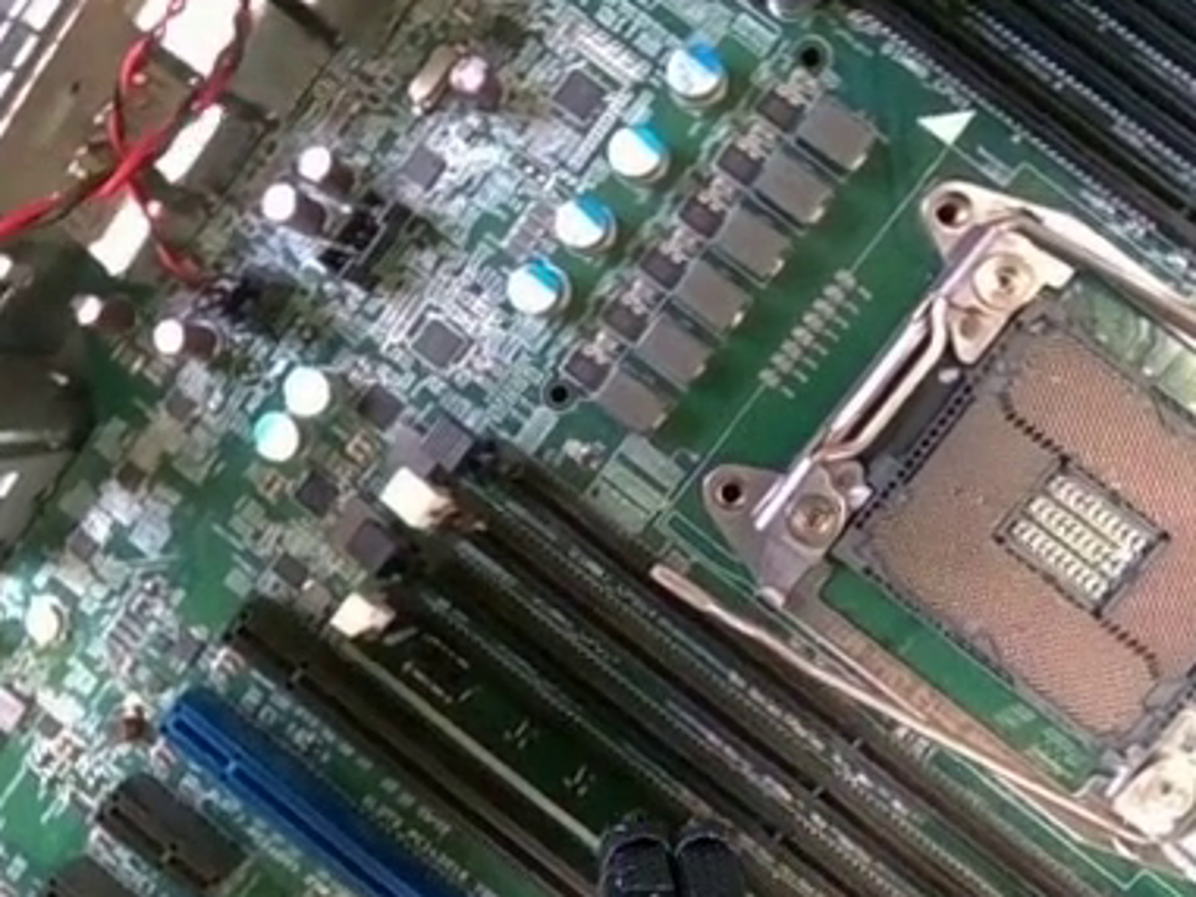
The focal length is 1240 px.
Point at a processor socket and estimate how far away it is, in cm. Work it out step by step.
Location: (1084, 544)
Edges: (981, 650), (1176, 405)
Apparent size = √((1176 − 981)² + (650 − 405)²) = 313 px
Actual size ≈ 4.8 cm
Distance from the camera = focal length × actual size / apparent size = 1240 × 4.8 / 313 = 19.0 cm
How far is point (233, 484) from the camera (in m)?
0.215
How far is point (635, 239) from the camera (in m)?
0.200
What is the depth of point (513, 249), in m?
0.203
